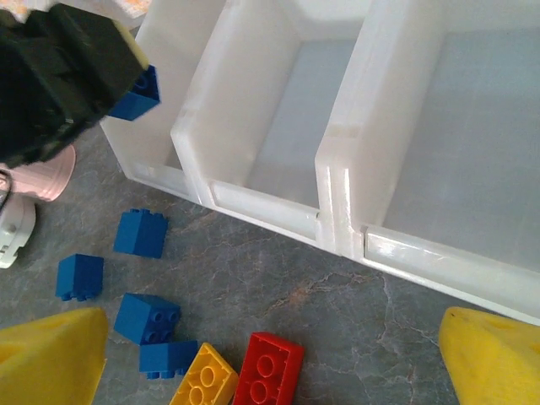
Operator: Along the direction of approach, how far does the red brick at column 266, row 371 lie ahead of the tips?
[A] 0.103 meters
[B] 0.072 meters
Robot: [B] 0.072 meters
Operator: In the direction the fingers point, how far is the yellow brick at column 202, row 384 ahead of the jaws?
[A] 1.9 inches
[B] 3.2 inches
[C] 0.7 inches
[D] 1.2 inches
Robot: [B] 3.2 inches
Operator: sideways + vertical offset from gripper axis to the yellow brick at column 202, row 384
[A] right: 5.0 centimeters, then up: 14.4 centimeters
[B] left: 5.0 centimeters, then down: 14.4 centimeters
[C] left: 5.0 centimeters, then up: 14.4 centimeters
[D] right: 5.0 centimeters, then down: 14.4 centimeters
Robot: [B] left: 5.0 centimeters, then down: 14.4 centimeters
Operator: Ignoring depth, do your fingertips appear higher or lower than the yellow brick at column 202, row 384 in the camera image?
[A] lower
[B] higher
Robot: [B] higher
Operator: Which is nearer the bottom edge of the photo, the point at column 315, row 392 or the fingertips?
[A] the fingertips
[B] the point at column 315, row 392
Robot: [B] the point at column 315, row 392
